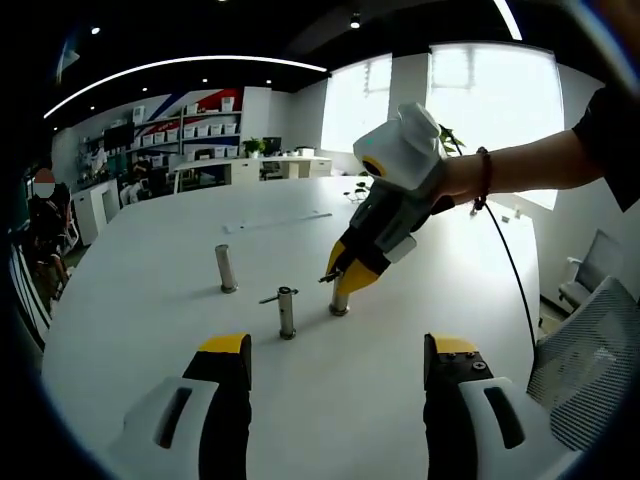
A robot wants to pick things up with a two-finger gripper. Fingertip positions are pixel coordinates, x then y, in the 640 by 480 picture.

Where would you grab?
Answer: [[211, 270], [239, 265]]

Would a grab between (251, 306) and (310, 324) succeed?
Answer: Yes

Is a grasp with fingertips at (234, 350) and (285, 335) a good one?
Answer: No

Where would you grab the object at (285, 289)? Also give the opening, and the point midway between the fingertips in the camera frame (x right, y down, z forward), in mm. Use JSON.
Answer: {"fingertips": [[270, 306], [303, 322]], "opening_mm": 40, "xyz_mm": [-46, 71, 200]}

